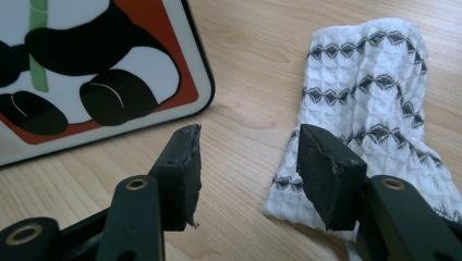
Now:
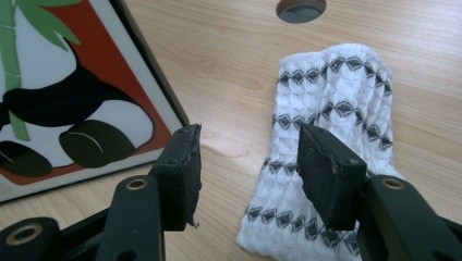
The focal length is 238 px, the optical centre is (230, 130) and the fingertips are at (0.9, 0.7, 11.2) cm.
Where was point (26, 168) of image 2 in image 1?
[40, 124]
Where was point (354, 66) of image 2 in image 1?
[396, 41]
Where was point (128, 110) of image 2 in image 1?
[156, 59]
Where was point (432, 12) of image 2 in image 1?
out of view
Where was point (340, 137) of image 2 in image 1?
[381, 109]
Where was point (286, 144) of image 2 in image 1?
[315, 117]
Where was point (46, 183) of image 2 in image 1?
[60, 142]
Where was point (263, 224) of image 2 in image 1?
[294, 192]
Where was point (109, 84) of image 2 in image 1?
[141, 27]
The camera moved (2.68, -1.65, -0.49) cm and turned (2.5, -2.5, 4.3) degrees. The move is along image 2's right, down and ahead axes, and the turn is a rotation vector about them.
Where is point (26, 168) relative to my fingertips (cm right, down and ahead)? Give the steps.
In image 1: (40, 124)
Lens distortion: small
With the camera's turn undone = (40, 124) rotated by (-2.5, 2.5, -4.3) degrees = (57, 148)
Shift in x = 57 - 26 = 31 px
Pixels from centre = 57 - 230 = -173 px
Depth = (focal length * move right - pixels from centre * move ahead) / shift = (238 * 2.68 - (-173) * (-0.49)) / 31 = (637.84 - 84.77) / 31 = 553.07 / 31 = 17.8 cm
Right of the camera: about -15.4 cm
Down from the camera: about 2.9 cm
Offset = (right, down, depth) - fingertips = (-15.4, 2.9, 17.8) - (0.9, 0.7, 11.2) = (-16.3, 2.2, 6.6) cm
Would the fingertips close on that exact spot? no
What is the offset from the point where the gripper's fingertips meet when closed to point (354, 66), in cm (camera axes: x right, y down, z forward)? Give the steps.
In image 1: (396, 41)
Lens distortion: small
With the camera's turn undone = (396, 41) rotated by (-2.5, 2.5, -4.3) degrees = (402, 37)
Shift in x = 402 - 354 = 48 px
Pixels from centre = 402 - 230 = 172 px
Depth = (focal length * move right - pixels from centre * move ahead) / shift = (238 * 2.68 - 172 * (-0.49)) / 48 = (637.84 - (-84.28)) / 48 = 722.12 / 48 = 15.0 cm
Right of the camera = (x - centre x) * depth / focal length = (354 - 230) * 15.0 / 238 = 7.8 cm
Down from the camera = (y - centre y) * depth / focal length = (66 - 130) * 15.0 / 238 = -4.0 cm
Offset = (right, down, depth) - fingertips = (7.8, -4.0, 15.0) - (0.9, 0.7, 11.2) = (6.9, -4.7, 3.8) cm
Would the fingertips close on that exact spot? no
